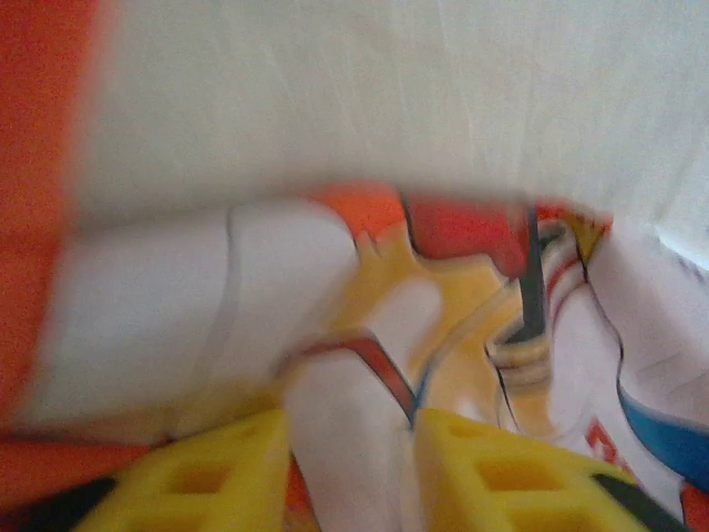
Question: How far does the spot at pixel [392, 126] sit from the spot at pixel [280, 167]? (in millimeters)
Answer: 28 mm

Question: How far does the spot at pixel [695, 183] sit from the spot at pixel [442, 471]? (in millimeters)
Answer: 355 mm

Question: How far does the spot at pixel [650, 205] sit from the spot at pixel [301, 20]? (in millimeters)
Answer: 310 mm

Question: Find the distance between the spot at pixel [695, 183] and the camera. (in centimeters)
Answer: 31.3 cm

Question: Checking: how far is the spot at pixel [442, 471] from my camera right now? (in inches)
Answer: 2.6 in

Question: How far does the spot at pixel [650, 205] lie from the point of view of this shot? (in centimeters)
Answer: 29.2 cm

